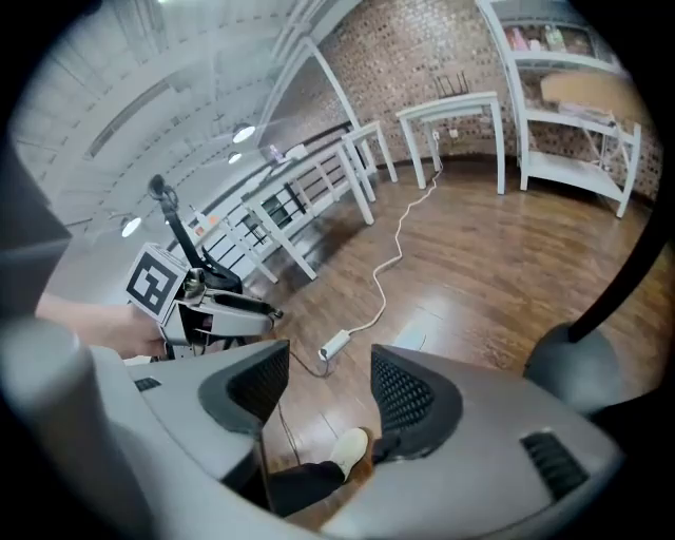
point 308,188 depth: 2.16 m
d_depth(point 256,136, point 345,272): 3.05 m
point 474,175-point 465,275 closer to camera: point 465,275
